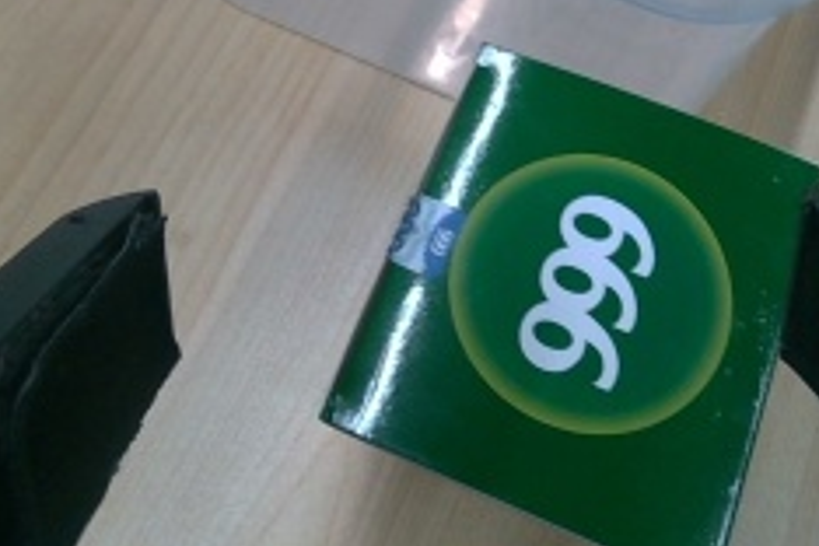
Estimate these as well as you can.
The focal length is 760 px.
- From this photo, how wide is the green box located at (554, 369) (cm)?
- ~7.4 centimeters
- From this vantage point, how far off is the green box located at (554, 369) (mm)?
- ~139 millimeters
